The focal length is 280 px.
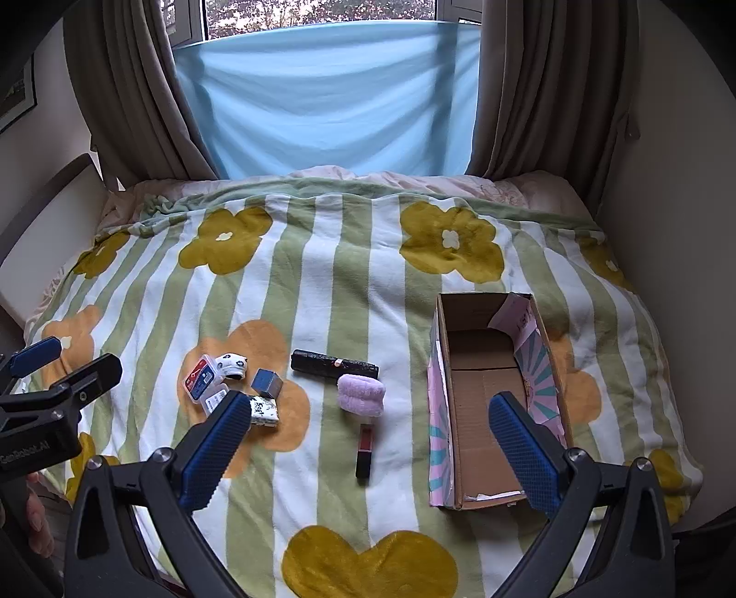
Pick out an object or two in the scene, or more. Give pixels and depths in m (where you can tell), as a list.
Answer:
- roll [361, 394]: 0.376 m
- tube [365, 451]: 0.366 m
- box [488, 405]
- bar [335, 364]: 0.441 m
- blanket [350, 276]: 0.543 m

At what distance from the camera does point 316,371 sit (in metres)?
0.445

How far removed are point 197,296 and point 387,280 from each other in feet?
1.323

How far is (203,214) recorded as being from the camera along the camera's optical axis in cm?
70.8

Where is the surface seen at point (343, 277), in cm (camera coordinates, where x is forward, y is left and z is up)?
(54.5, 4.8, 6.8)

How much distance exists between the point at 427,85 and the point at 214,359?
3.214 ft

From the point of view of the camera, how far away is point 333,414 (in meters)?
0.414

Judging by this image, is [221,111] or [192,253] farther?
[221,111]

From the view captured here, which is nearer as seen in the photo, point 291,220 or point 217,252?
point 217,252

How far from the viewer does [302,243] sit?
0.592m

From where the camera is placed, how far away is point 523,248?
0.567 meters

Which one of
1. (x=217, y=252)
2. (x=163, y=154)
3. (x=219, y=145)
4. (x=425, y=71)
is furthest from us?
(x=219, y=145)

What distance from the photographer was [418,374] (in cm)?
45.3

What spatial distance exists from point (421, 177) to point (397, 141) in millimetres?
272

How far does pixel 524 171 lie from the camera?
76.3cm

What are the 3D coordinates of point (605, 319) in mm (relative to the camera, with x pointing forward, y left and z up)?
(436, -494, -14)

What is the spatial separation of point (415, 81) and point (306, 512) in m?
1.131

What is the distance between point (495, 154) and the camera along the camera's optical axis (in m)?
0.715
